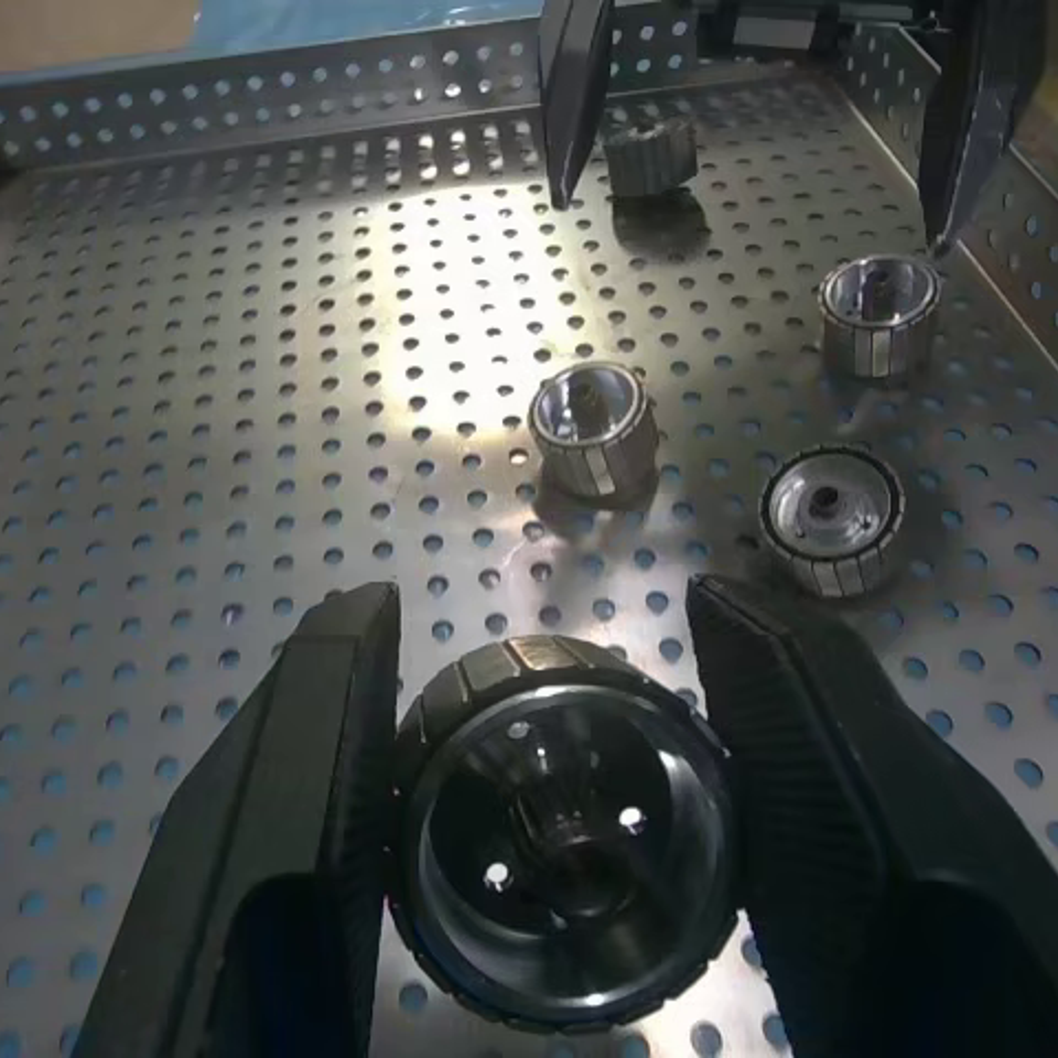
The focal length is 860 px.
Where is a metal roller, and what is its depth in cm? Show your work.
Pixel: (565, 829)
Opposite edges: (397, 833), (735, 833)
Size in pixels = 735 − 397 = 338 px
Real size ≈ 3.3 cm
Distance from the camera = focal length × real size / size in pixels = 860 × 3.3 / 338 = 8.4 cm
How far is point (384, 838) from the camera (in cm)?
8.4
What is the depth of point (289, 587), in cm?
25.6
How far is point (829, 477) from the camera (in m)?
0.24
